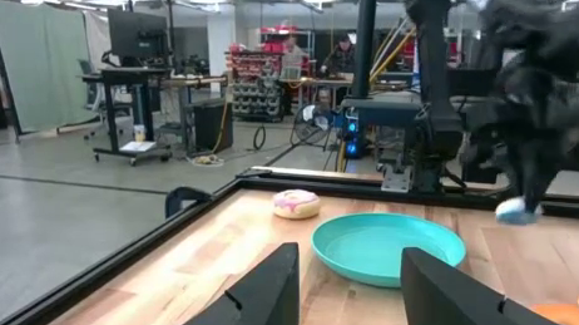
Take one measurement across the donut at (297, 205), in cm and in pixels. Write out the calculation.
Physical size ≈ 6.8 cm
Opposite edges: (273, 204), (320, 204)
Size in pixels = 320 - 273 = 47 px
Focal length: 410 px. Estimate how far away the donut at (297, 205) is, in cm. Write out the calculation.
Depth = focal length × physical size / size in pixels = 410 × 6.8 / 47 = 59.3 cm
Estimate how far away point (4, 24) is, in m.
3.40
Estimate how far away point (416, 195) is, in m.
0.68
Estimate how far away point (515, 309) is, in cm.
7.2
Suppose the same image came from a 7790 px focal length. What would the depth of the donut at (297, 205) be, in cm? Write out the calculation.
Depth = focal length × physical size / size in pixels = 7790 × 6.8 / 47 = 1127.1 cm
